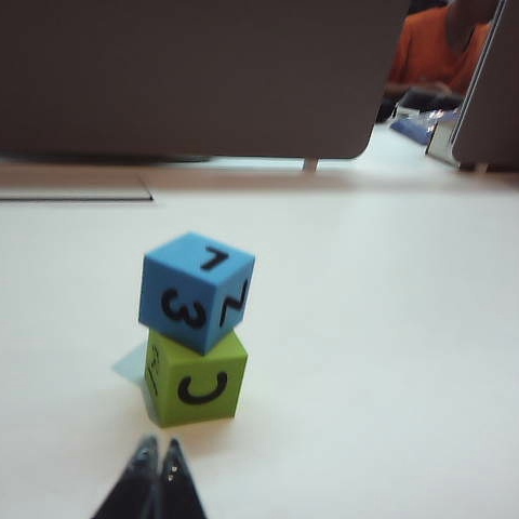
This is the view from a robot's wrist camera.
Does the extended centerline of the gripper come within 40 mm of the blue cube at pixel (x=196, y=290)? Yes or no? no
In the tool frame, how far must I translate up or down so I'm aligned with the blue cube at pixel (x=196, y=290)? 68 mm down
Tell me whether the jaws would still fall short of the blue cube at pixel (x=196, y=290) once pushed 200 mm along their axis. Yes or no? no
